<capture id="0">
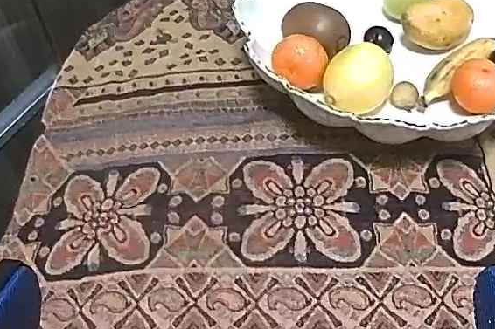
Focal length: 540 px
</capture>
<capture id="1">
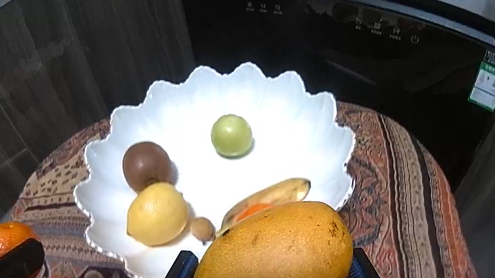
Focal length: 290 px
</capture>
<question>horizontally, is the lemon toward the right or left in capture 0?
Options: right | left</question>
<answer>right</answer>
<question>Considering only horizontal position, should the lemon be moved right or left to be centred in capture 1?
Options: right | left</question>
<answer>right</answer>
